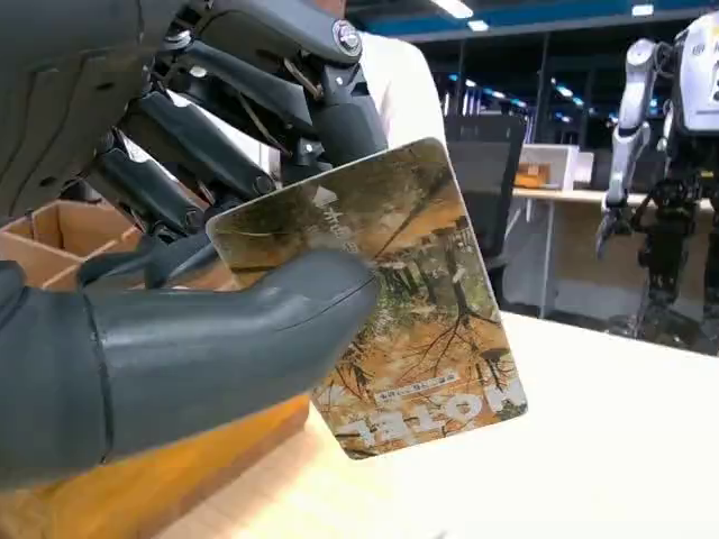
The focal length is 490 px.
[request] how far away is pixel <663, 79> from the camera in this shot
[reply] It's roughly 6.0 feet from the lens.
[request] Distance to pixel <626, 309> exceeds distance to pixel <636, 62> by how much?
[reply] Pixel <626, 309> sits 2.2 feet further back.
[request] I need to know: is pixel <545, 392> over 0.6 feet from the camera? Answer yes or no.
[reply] Yes
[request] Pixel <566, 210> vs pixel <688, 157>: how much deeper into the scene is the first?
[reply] Pixel <566, 210> sits 2.5 feet further back.
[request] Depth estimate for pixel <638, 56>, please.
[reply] I'd estimate 5.9 feet.
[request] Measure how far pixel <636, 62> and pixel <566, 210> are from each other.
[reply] Estimated: 2.8 feet.
